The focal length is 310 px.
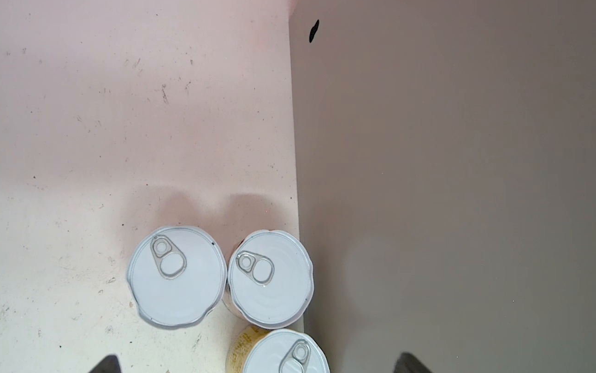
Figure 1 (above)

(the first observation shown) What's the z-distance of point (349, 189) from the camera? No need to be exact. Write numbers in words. two hundred fifty-seven millimetres
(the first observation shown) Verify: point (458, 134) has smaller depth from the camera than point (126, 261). yep
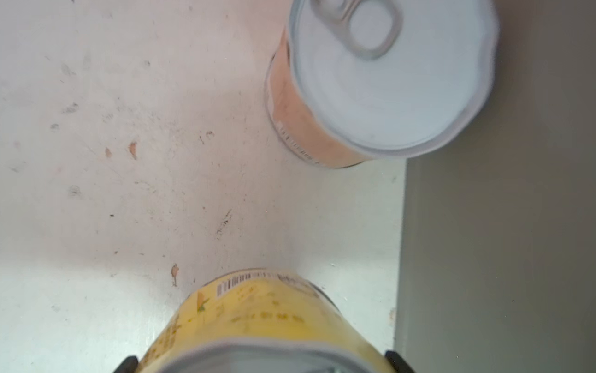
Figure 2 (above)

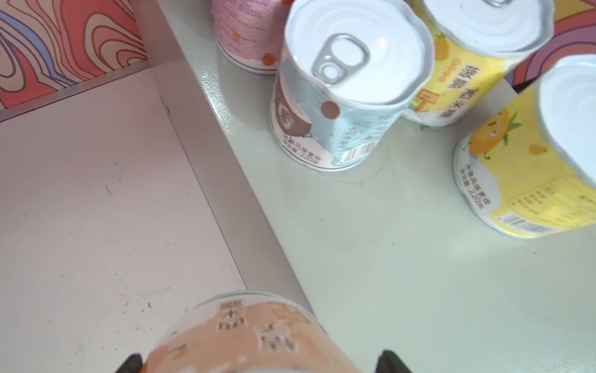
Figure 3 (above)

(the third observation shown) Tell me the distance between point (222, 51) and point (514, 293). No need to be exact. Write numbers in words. two hundred thirty-three millimetres
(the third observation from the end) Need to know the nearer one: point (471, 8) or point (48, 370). point (471, 8)
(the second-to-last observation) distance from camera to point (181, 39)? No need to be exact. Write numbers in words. one hundred fifty-five millimetres
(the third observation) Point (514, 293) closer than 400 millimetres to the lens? yep
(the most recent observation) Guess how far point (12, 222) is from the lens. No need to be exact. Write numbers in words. four hundred fifty-three millimetres
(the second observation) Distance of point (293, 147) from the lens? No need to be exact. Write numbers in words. one hundred fifty-eight millimetres
